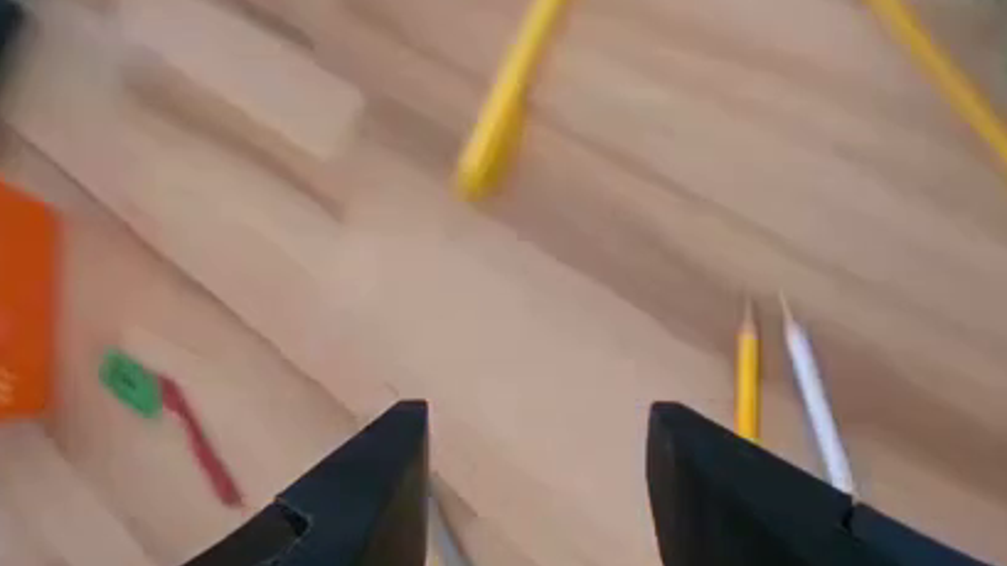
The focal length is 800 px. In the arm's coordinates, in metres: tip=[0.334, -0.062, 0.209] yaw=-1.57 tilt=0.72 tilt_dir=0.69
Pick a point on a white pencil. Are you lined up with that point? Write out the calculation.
White pencil: at (808, 380)
Spot straight below the gripper: (786, 434)
Offset right in the image ≈ 0.009 m
Offset up in the image ≈ 0.019 m
Image right, in the arm's axes = (cos(yaw), sin(yaw)) = (cos(-1.57), sin(-1.57)) = (0.001, -1.000)
Image up, in the arm's axes = (-sin(yaw), cos(yaw)) = (1.000, 0.001)
Move = offset right × image right + offset up × image up = 0.009 × (0.001, -1.000) + 0.019 × (1.000, 0.001) = (0.019, -0.009) m
Target = tip + move = (0.334, -0.062) + (0.019, -0.009) = (0.353, -0.071) m
Distance to move = √(0.019² + (-0.009)²) = 0.021 m
Lined up (within 0.02 m)? 0.021 ≥ 0.02, so no
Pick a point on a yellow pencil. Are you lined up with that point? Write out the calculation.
Yellow pencil: at (491, 141)
Spot straight below the gripper: (786, 434)
Offset right in the image ≈ -0.113 m
Offset up in the image ≈ 0.128 m
Image right, in the arm's axes = (cos(yaw), sin(yaw)) = (cos(-1.57), sin(-1.57)) = (0.001, -1.000)
Image up, in the arm's axes = (-sin(yaw), cos(yaw)) = (1.000, 0.001)
Move = offset right × image right + offset up × image up = -0.113 × (0.001, -1.000) + 0.128 × (1.000, 0.001) = (0.128, 0.113) m
Target = tip + move = (0.334, -0.062) + (0.128, 0.113) = (0.462, 0.051) m
Distance to move = √(0.128² + 0.113²) = 0.171 m
Lined up (within 0.02 m)? 0.171 ≥ 0.02, so no
